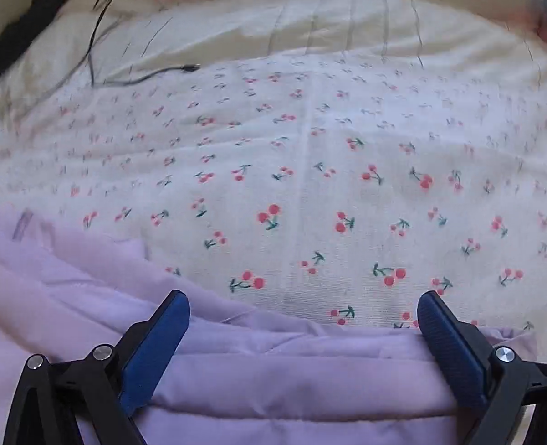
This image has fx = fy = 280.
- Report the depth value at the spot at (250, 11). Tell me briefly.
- Roughly 383 millimeters.
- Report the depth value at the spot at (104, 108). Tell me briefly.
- Roughly 301 millimeters.
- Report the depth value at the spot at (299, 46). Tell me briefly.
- Roughly 329 millimeters.
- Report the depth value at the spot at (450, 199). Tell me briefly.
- Roughly 166 millimeters.
